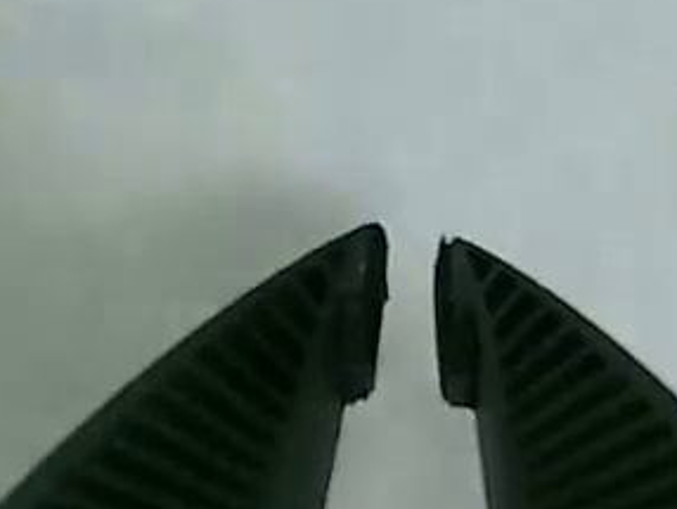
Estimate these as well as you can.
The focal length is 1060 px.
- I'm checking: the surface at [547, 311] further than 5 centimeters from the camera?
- yes
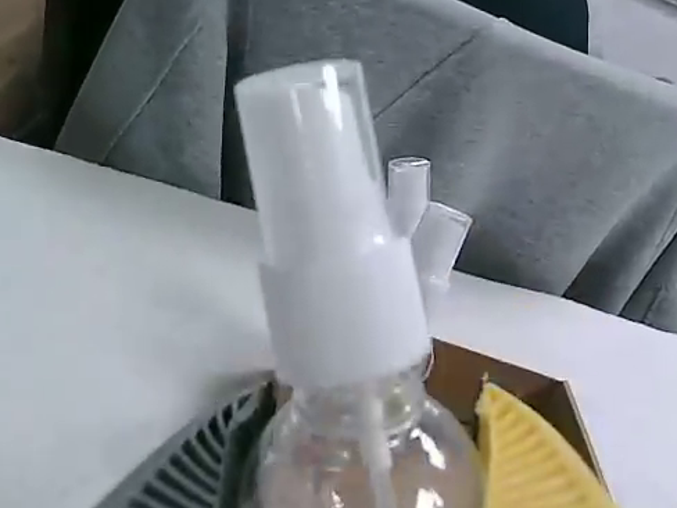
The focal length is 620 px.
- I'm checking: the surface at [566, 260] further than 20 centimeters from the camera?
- yes
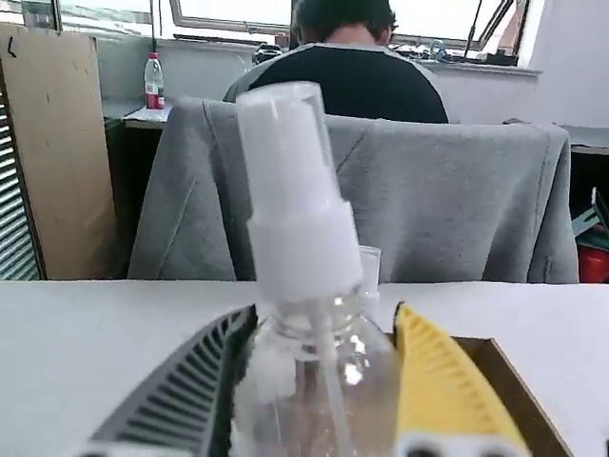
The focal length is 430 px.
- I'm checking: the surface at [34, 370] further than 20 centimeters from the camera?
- yes
